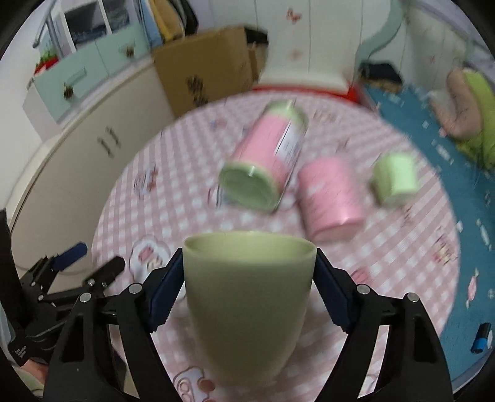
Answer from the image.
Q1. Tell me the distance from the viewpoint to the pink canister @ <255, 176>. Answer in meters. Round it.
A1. The camera is 0.17 m from the pink canister @ <255, 176>.

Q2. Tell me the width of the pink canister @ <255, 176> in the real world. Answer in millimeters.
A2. I'd estimate 62 mm.

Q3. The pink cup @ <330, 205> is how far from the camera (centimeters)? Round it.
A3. It's about 15 cm away.

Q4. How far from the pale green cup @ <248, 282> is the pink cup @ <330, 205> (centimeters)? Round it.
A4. I get 11 cm.

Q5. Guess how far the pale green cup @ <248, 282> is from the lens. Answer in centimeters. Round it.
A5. Somewhere near 7 cm.

